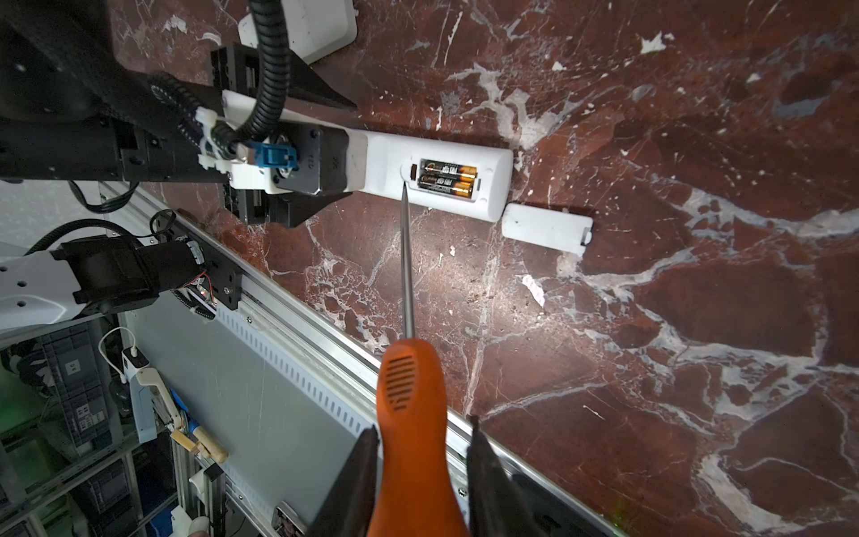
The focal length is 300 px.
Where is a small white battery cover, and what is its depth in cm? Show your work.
Position in the image: (546, 228)
Edge pixels: (503, 216), (591, 237)
Span in pixels = √((591 − 503)² + (237 − 216)²) = 90 px
True span ≈ 6.2 cm
Depth = focal length × true span / span in pixels = 300 × 6.2 / 90 = 20.7 cm
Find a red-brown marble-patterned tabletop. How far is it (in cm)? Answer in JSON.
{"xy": [651, 326], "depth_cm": 21.1}
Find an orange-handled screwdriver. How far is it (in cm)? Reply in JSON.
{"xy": [408, 386], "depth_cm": 9.1}
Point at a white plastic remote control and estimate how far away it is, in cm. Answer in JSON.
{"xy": [386, 153], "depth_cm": 25.2}
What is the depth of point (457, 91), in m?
0.23
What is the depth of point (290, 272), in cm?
38.1
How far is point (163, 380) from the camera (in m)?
0.68
